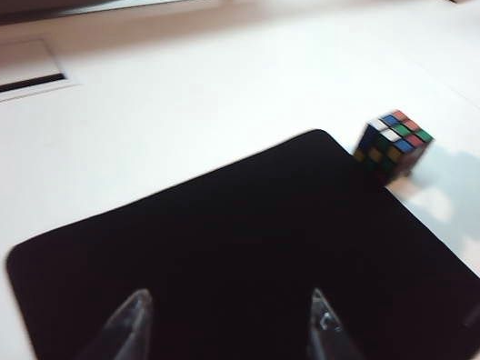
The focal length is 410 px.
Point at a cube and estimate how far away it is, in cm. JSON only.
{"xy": [394, 142], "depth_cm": 45.6}
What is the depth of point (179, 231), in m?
0.387
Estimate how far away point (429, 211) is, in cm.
47.2
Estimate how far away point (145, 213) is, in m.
0.394
